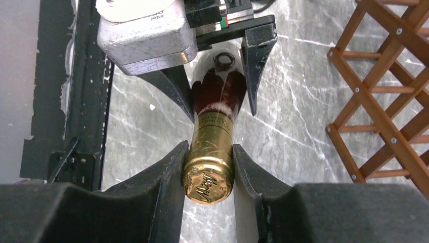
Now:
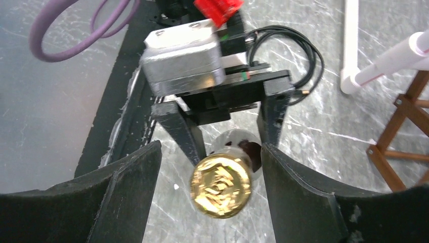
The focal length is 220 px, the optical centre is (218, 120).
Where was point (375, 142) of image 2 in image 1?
[334, 45]
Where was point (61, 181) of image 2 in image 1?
[19, 119]
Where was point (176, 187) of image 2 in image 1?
[152, 107]
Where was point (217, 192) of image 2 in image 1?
moved
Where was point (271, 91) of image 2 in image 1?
moved
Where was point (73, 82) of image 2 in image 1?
out of view
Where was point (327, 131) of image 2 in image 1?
[293, 38]
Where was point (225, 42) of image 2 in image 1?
moved
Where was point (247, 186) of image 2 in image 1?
moved
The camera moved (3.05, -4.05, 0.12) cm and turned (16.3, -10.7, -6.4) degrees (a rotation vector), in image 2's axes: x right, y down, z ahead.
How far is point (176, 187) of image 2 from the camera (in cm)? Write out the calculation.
Same point in image 1: (152, 107)
Lens distortion: small
With the camera's turn undone = (152, 107) rotated by (-16.3, 10.7, 6.4) degrees = (193, 165)
Shift in y = 165 − 187 = -22 px
Pixels from centre = 165 − 120 = 45 px
Depth = (focal length × move down − pixels from centre × move ahead) ÷ shift = (220 × (-4.05) − 45 × 0.12) ÷ (-22) = (-891 − 5.4) ÷ (-22) = -896.4 ÷ (-22) = 40.7 cm
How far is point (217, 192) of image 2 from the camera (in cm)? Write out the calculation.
Same point in image 1: it moved, so can't triangulate
Depth by eye ≈ 9.5 cm
